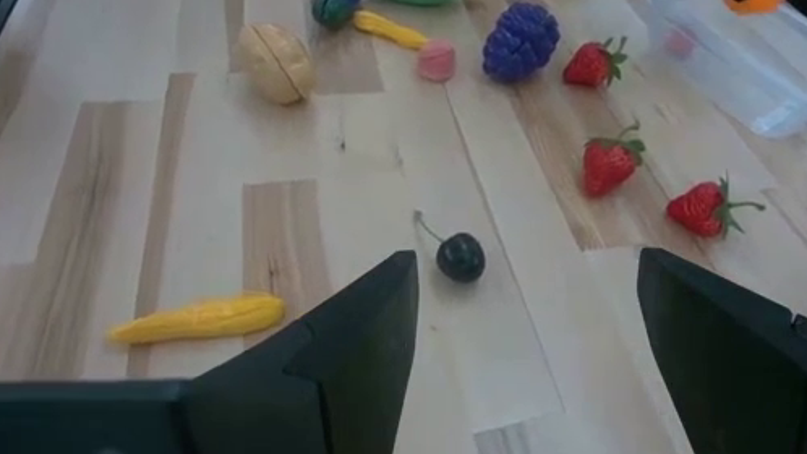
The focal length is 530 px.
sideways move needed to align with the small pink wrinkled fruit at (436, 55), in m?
Approximately 0.041 meters left.

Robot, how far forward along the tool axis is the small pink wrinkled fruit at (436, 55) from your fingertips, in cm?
Still 28.4 centimeters.

